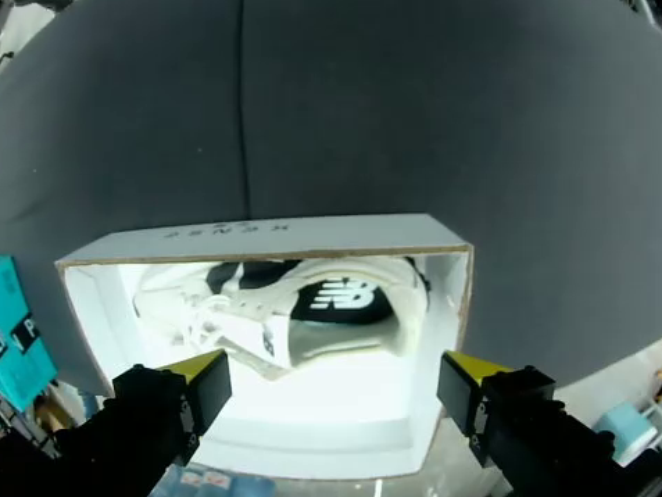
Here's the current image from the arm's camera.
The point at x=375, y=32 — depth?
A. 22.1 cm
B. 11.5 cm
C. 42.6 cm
A.
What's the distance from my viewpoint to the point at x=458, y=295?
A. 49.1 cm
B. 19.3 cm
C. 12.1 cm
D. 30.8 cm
B.
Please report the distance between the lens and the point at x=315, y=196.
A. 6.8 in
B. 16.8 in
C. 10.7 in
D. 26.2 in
C.
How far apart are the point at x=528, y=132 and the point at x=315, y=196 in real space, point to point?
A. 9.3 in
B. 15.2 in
A.
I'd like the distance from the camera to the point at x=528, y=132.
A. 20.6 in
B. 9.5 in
B.
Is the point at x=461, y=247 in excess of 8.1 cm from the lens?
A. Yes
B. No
A.
